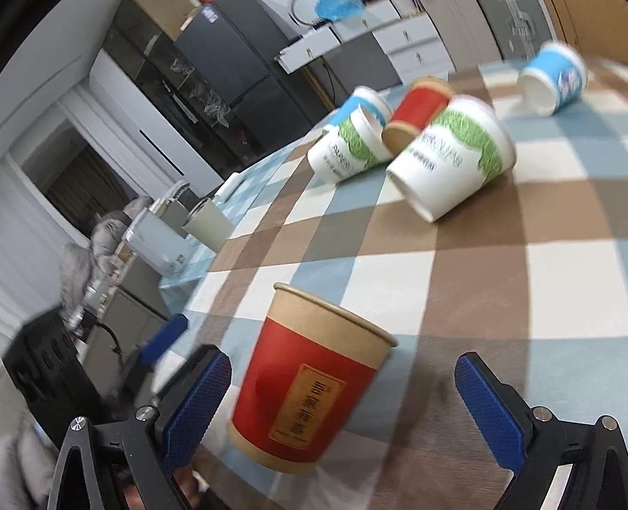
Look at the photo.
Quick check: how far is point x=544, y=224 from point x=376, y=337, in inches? roughly 5.7 inches
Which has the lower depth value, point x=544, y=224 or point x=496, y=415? point x=496, y=415
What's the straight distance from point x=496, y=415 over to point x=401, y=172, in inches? roughly 6.4 inches
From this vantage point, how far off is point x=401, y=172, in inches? roughly 7.1 inches
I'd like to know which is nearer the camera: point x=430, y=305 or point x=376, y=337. point x=376, y=337
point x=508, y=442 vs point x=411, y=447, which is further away point x=411, y=447
